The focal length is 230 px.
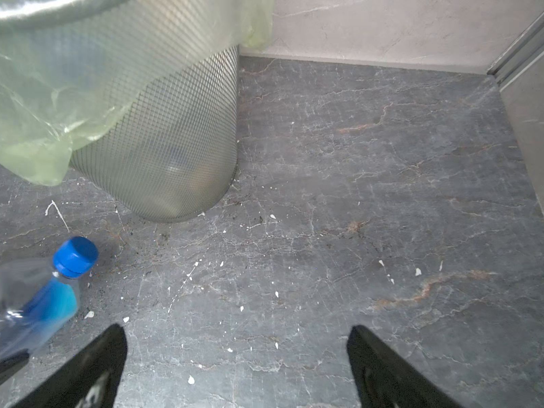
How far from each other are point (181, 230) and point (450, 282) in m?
0.383

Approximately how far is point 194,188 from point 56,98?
6.75 inches

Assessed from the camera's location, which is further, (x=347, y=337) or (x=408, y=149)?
(x=408, y=149)

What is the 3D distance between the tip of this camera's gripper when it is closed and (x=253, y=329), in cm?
22.6

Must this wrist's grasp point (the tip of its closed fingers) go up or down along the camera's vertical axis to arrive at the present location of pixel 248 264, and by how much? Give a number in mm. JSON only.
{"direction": "down", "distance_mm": 30}

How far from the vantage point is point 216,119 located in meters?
0.217

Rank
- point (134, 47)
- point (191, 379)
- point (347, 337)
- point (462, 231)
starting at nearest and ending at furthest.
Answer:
point (134, 47)
point (191, 379)
point (347, 337)
point (462, 231)

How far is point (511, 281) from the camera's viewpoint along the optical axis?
0.357 meters

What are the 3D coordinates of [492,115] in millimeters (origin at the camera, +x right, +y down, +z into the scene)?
(391, -149, 472)

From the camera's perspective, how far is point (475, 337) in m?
0.325

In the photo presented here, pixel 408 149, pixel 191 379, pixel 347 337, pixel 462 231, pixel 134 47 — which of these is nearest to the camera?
pixel 134 47

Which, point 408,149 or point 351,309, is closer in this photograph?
point 351,309

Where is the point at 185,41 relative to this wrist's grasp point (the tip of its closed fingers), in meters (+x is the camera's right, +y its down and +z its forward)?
(-0.037, -0.137, 0.030)

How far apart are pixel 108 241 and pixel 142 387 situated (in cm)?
18.7

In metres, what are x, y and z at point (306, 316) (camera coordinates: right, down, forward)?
(0.042, 0.137, 0.309)

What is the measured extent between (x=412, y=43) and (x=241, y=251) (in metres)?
0.506

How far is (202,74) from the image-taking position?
0.537ft

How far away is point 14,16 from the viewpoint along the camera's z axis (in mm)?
75

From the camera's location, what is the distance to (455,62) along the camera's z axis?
52.4 centimetres

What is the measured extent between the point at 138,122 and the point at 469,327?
434 millimetres

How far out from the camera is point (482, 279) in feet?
1.160

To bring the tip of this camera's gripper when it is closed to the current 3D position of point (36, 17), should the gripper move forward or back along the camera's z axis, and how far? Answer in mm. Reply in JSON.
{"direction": "back", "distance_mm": 17}

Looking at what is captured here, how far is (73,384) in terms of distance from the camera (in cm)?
5.8

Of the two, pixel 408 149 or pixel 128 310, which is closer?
pixel 128 310

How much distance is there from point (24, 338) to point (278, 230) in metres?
0.296

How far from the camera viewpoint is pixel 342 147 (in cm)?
41.6

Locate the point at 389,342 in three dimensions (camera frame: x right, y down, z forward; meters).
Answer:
(0.144, 0.162, 0.310)
